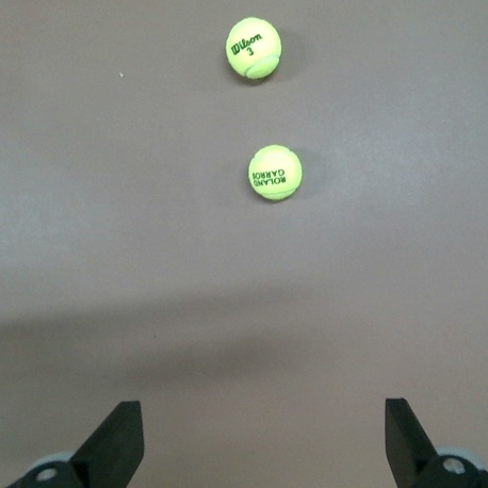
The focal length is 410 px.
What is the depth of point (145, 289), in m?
0.581
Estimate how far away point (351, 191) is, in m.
0.562
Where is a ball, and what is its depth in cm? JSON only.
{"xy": [254, 43], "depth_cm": 48.8}
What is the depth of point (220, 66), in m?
0.553
